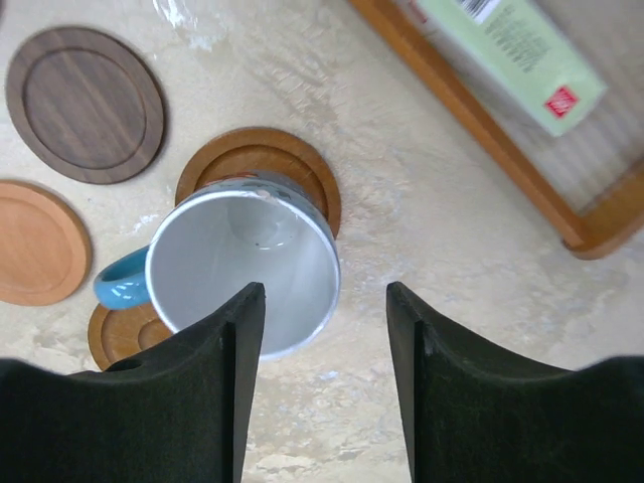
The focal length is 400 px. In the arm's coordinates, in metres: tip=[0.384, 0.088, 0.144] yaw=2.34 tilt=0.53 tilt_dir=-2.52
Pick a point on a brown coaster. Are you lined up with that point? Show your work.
Brown coaster: pixel (86, 105)
Spot straight below the gripper: (320, 258)
Error right in the picture ≈ -0.133 m
Error up in the picture ≈ 0.065 m
Picture right, in the arm's axes = (cos(yaw), sin(yaw)) = (cos(2.34), sin(2.34)) = (-0.696, 0.718)
Picture up, in the arm's axes = (-sin(yaw), cos(yaw)) = (-0.718, -0.696)
Move = error right × picture right + error up × picture up = -0.133 × (-0.696, 0.718) + 0.065 × (-0.718, -0.696) = (0.046, -0.141) m
Goal = tip + move = (0.384, 0.088) + (0.046, -0.141) = (0.430, -0.053) m
Distance to move = √(0.046² + (-0.141)²) = 0.148 m
Lined up (within 0.02 m)? 0.148 ≥ 0.02, so no
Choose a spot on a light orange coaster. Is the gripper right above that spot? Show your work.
Light orange coaster: pixel (45, 249)
Spot straight below the gripper: (320, 258)
Error right in the picture ≈ -0.181 m
Error up in the picture ≈ -0.027 m (measured parallel to the ground, though from here the point appears above the landing spot)
Picture right, in the arm's axes = (cos(yaw), sin(yaw)) = (cos(2.34), sin(2.34)) = (-0.696, 0.718)
Picture up, in the arm's axes = (-sin(yaw), cos(yaw)) = (-0.718, -0.696)
Move = error right × picture right + error up × picture up = -0.181 × (-0.696, 0.718) + (-0.027) × (-0.718, -0.696) = (0.145, -0.111) m
Goal = tip + move = (0.384, 0.088) + (0.145, -0.111) = (0.529, -0.023) m
Distance to move = √(0.145² + (-0.111)²) = 0.183 m
Lined up (within 0.02 m)? 0.183 ≥ 0.02, so no
